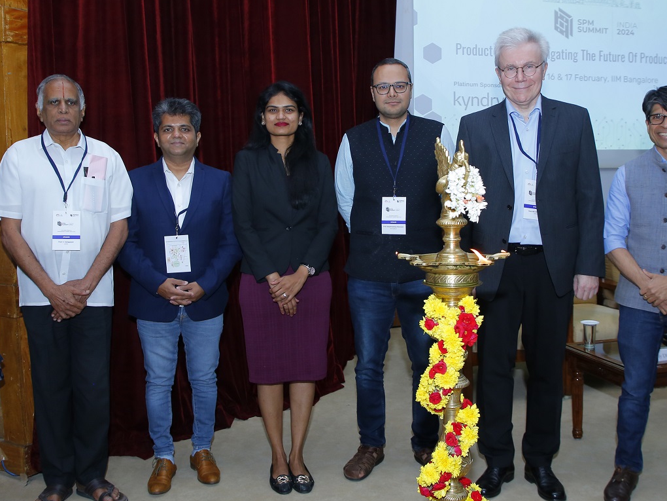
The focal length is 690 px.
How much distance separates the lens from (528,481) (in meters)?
2.85

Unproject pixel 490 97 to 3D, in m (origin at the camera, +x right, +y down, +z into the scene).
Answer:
(1.08, -1.06, 4.78)

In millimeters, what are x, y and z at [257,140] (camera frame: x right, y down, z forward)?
(-309, -448, 2801)

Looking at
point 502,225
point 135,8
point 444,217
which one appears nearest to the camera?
point 444,217

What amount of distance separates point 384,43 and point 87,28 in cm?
212

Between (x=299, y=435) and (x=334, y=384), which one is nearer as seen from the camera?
(x=299, y=435)

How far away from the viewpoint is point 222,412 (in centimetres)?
363

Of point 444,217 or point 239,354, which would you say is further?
point 239,354

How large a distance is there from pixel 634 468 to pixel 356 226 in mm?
1466

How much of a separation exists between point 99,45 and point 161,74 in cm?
34

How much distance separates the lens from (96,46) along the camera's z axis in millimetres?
3143

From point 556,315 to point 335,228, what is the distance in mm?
935

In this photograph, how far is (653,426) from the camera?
11.7ft

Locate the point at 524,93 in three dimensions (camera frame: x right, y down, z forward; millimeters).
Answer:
(705, -577, 2560)

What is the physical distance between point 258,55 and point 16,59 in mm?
1371

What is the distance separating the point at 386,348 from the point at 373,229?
498mm

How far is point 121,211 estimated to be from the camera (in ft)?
8.91

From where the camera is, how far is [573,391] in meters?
3.44

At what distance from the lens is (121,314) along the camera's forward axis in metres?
3.33

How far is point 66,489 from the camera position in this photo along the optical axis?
2715mm

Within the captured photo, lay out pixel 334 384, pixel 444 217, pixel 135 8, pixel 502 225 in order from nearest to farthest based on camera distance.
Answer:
pixel 444 217, pixel 502 225, pixel 135 8, pixel 334 384

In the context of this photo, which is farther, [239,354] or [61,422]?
[239,354]

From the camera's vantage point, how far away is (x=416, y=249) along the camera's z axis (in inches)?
109
